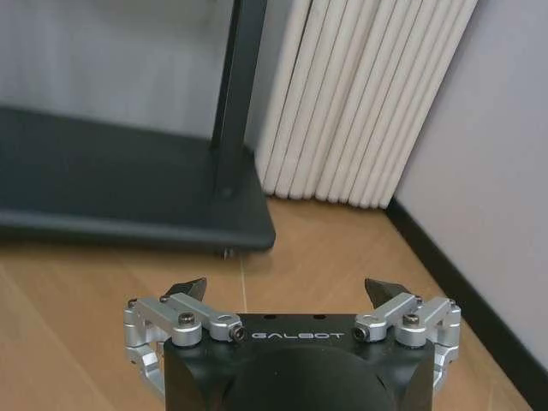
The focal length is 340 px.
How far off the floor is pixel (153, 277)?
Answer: 0.0 centimeters.
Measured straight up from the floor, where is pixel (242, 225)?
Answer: 9.0 centimeters.
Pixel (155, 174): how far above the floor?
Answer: 8.4 centimeters.
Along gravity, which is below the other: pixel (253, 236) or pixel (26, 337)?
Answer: Pixel (26, 337).
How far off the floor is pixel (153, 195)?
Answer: 8.7 centimeters.
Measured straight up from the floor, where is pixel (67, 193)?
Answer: 8.4 centimeters.
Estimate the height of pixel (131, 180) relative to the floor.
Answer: 8.5 centimeters.
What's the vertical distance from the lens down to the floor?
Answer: 41.6 centimeters.
